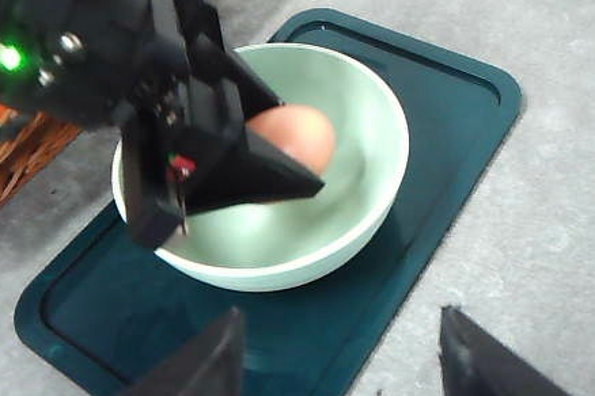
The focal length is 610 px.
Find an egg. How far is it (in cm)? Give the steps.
Pixel: (298, 129)
Endpoints: (269, 108), (332, 153)
Size in the image = √((332 - 269)² + (153 - 108)²) = 77 px
Real size ≈ 3.6 cm
Distance from the camera = focal length · real size / size in the image = 610 · 3.6 / 77 = 28.5 cm
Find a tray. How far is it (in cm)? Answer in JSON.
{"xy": [107, 311], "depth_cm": 30.2}
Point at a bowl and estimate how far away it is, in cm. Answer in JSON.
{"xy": [250, 247], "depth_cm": 31.0}
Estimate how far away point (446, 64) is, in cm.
37.4
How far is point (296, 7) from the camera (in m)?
0.427
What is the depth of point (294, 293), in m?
0.300
